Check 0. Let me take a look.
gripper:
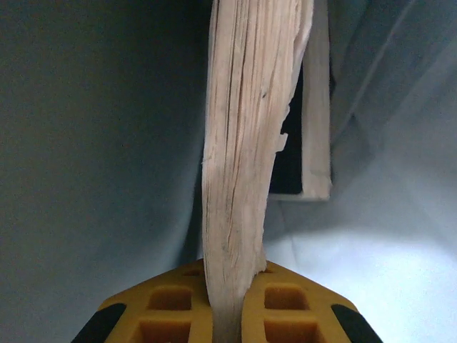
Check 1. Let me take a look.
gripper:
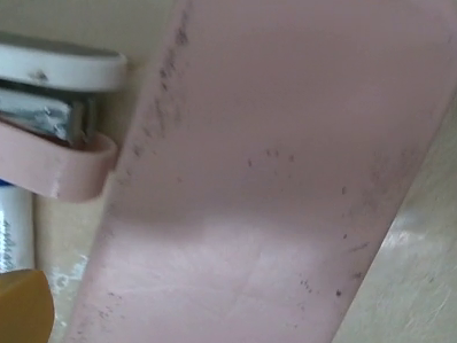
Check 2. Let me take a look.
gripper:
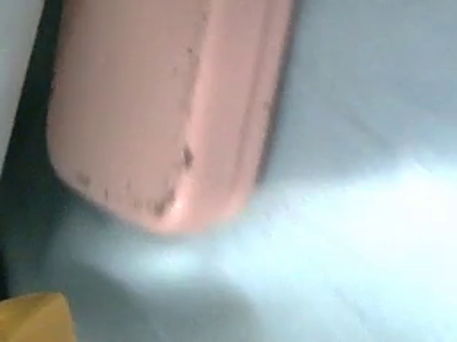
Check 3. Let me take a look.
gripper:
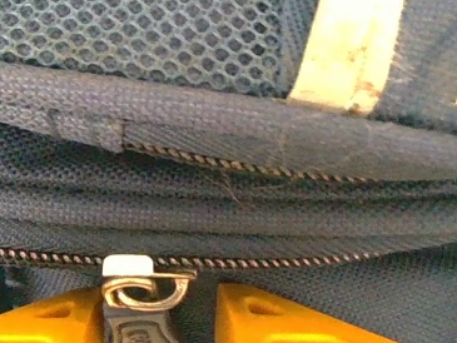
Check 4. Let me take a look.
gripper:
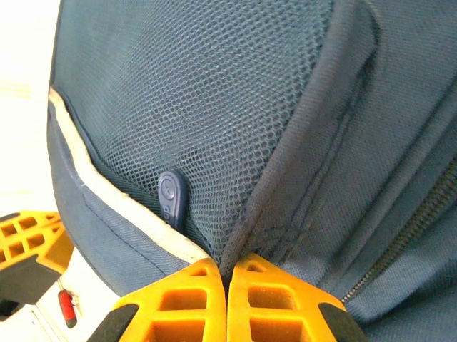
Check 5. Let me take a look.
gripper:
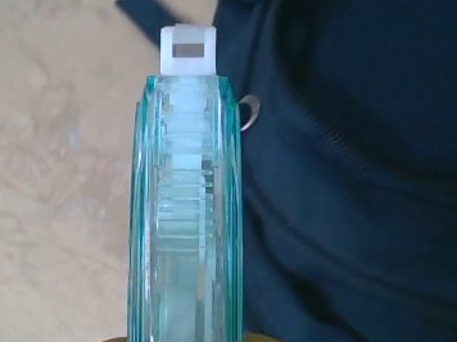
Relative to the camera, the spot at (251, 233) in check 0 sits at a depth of 0.067 m.
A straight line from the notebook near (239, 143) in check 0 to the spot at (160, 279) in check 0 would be 0.043 m long.
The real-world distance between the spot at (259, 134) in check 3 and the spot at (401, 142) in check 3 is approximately 0.018 m.
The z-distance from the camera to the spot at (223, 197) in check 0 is 0.063 m.
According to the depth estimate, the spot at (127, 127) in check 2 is 0.177 m from the camera.
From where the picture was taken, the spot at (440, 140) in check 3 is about 0.067 m away.
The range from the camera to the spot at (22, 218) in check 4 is 0.214 m.
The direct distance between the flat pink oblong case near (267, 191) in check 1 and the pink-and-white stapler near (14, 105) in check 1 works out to 0.074 m.
